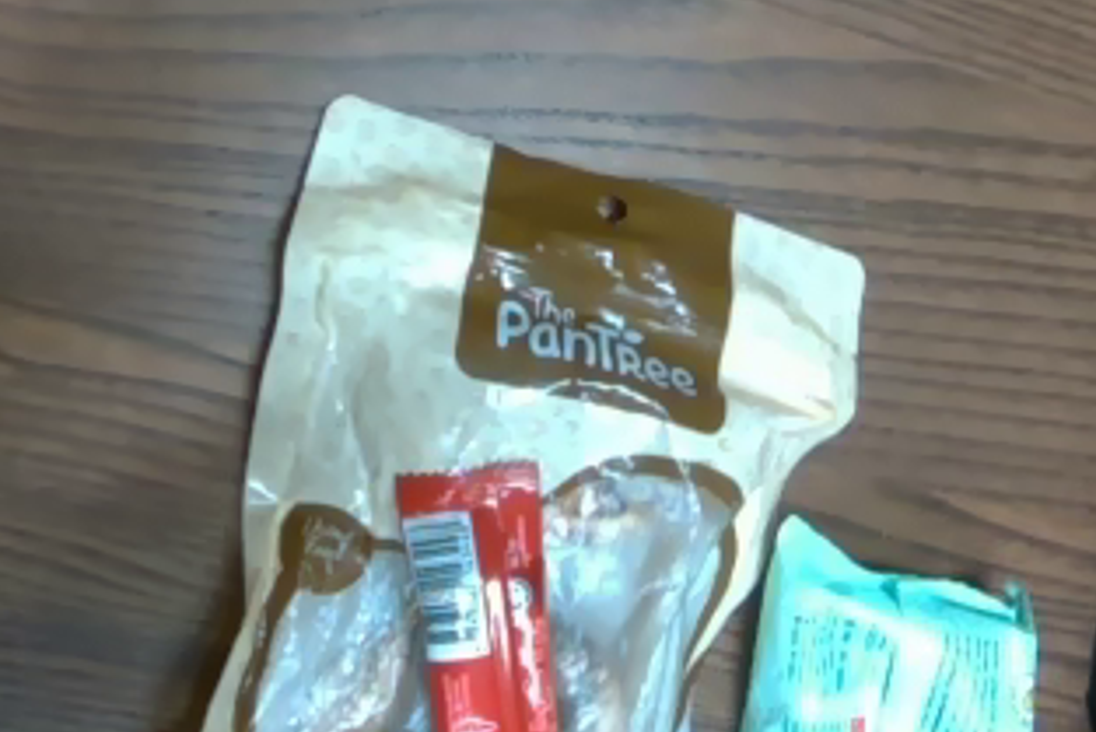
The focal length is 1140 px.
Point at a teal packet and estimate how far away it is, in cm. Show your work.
Location: (887, 705)
Opposite edges: (752, 680), (1031, 729)
Span in pixels = √((1031 - 752)² + (729 - 680)²) = 283 px
Physical span ≈ 7.3 cm
Depth = focal length · physical span / span in pixels = 1140 · 7.3 / 283 = 29.4 cm
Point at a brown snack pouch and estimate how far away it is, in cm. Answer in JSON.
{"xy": [548, 316], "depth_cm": 27.3}
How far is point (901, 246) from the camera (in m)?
0.323
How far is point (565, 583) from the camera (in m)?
0.271
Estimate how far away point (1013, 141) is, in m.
0.332
